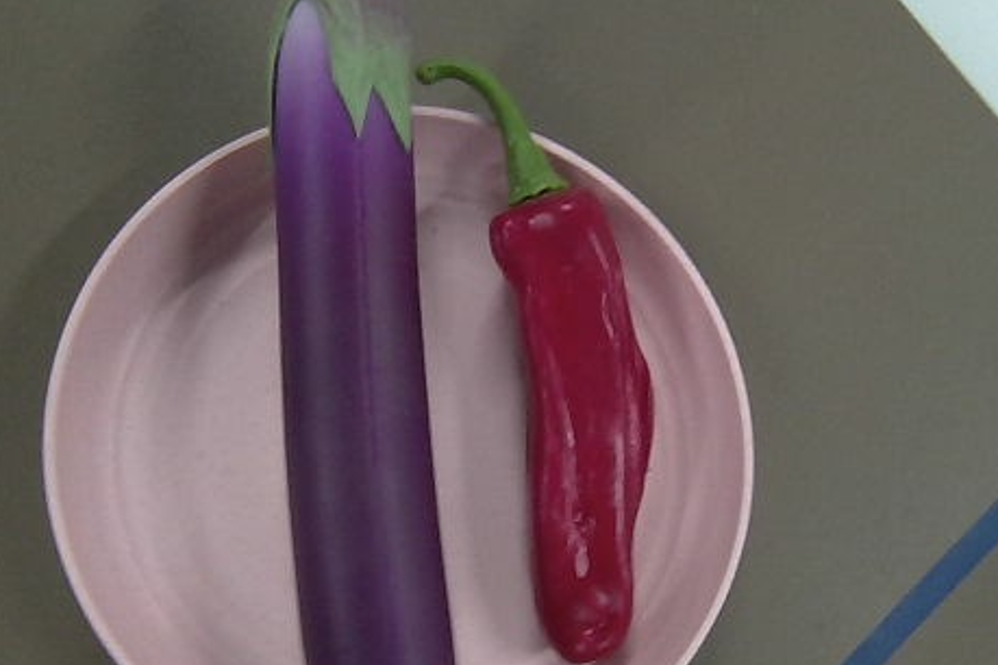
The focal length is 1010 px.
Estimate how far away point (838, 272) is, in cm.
33.6
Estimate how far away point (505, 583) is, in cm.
30.4
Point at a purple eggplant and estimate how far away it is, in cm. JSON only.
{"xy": [362, 483], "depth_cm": 25.5}
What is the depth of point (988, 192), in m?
0.35
